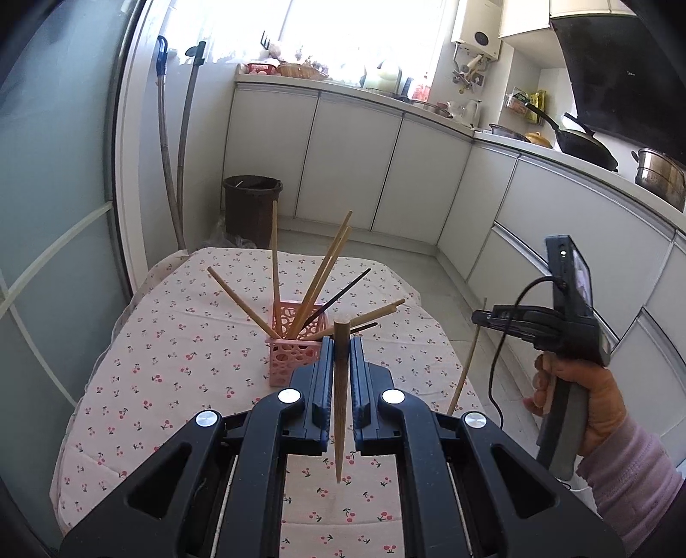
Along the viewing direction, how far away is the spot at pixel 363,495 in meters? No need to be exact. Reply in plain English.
It's 0.23 meters away.

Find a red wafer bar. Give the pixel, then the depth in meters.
I'd need a view that shows the red wafer bar, and this one doesn't.

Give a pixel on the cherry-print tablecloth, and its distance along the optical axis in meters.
171,364, 0.31 meters

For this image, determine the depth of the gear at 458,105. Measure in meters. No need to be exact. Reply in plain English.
I can't find the gear in this picture.

